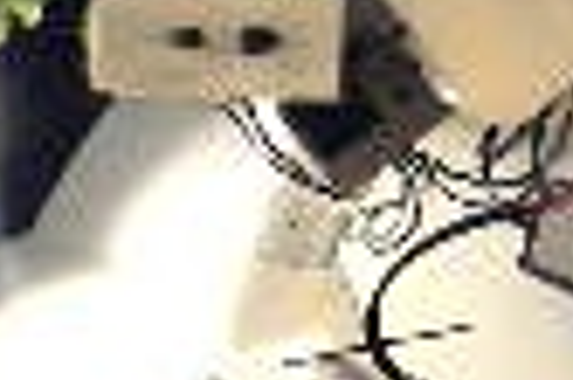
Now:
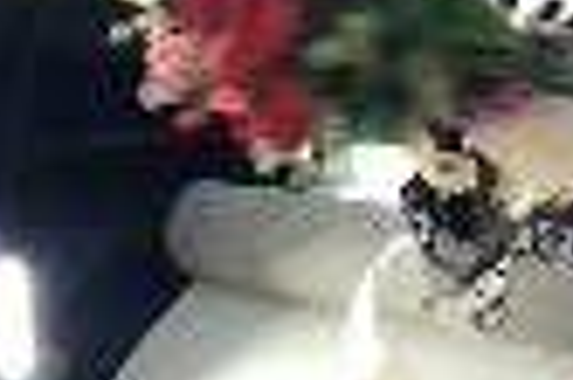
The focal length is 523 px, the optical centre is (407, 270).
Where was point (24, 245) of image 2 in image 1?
out of view
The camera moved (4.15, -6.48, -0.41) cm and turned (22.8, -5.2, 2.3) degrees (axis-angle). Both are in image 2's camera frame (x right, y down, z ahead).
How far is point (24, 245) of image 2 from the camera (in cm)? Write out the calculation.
In image 1: out of view, so can't triangulate
Depth by eye: about 259.8 cm
